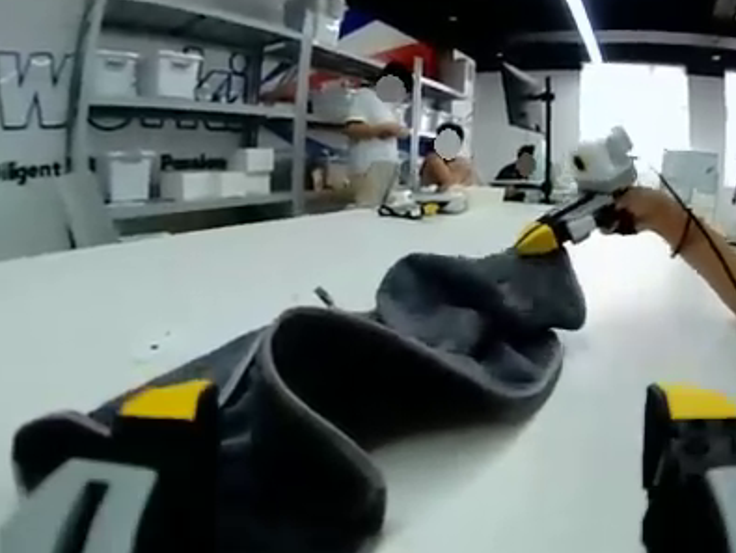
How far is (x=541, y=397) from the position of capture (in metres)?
0.302

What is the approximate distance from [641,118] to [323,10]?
479.4cm

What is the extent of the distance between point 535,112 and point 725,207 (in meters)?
4.424

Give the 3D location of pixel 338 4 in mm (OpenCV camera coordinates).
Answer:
(-330, -2073, 2524)

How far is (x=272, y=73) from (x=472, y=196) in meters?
2.247

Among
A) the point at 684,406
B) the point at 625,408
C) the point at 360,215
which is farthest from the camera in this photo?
the point at 360,215

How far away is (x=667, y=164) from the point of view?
13.612 feet

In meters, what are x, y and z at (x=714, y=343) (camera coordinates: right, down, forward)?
(0.397, 0.103, 0.325)

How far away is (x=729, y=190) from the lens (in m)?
3.697

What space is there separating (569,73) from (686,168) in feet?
7.864

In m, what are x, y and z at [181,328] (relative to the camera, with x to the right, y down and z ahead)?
(-0.228, 0.070, 0.438)

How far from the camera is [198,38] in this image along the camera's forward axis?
7.280 ft

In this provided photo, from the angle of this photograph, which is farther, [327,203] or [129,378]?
[327,203]

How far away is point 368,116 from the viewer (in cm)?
248.9

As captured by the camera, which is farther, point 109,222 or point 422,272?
point 109,222

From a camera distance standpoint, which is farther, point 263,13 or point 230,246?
point 263,13

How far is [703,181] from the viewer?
3853 mm

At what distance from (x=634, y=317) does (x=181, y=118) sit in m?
2.828

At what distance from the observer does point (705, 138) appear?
3820mm

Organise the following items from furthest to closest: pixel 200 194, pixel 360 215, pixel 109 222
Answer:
pixel 200 194 > pixel 109 222 > pixel 360 215

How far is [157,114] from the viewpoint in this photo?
2.227m

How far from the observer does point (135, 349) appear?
0.373 metres

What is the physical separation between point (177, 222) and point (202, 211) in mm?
224
